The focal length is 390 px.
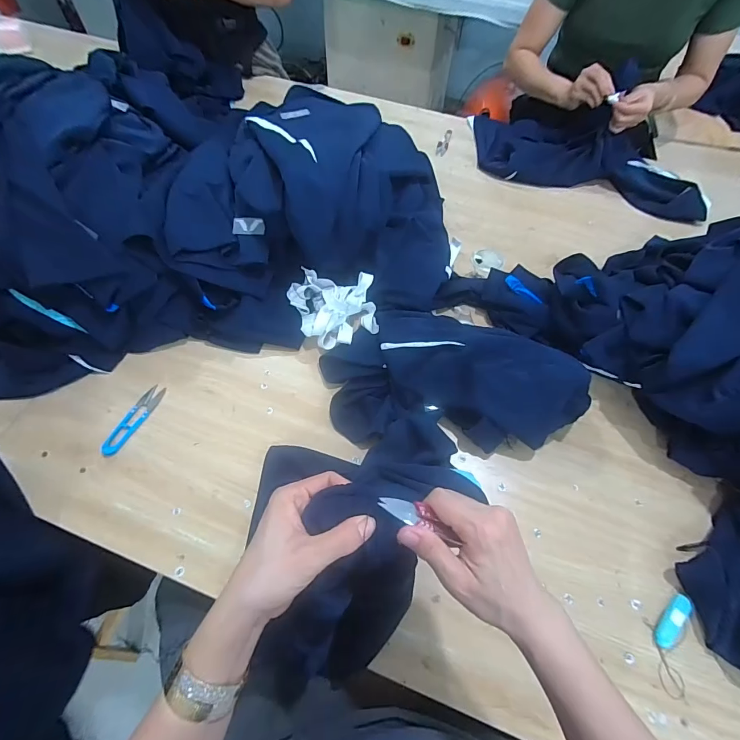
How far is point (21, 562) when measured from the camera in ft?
1.572

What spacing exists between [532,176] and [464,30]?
1548 mm

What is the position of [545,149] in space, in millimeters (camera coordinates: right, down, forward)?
(395, -498, 882)

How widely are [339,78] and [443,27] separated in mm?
495

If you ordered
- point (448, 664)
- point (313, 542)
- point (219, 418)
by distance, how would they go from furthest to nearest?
point (219, 418)
point (448, 664)
point (313, 542)

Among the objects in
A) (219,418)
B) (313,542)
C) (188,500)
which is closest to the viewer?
(313,542)

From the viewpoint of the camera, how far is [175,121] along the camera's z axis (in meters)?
0.726

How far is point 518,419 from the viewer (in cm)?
53.7

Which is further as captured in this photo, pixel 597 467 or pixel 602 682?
pixel 597 467

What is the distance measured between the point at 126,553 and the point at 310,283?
459 millimetres

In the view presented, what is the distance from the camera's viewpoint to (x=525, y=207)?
0.851m

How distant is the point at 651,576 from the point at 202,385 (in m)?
0.679

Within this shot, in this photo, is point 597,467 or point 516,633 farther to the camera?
point 597,467

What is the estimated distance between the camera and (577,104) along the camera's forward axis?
0.854m

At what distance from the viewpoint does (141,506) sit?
1.717ft

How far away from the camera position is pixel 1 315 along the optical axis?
1.863 ft

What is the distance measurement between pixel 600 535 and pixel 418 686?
0.301 metres

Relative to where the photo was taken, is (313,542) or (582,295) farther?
(582,295)

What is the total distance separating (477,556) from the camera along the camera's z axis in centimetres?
28.2

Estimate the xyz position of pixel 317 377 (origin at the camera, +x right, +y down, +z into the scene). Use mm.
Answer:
(-86, 12, 638)

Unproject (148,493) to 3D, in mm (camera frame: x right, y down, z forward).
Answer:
(-302, 168, 534)

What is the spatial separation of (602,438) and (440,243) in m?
0.421

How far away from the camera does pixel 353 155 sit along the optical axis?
1.978 feet
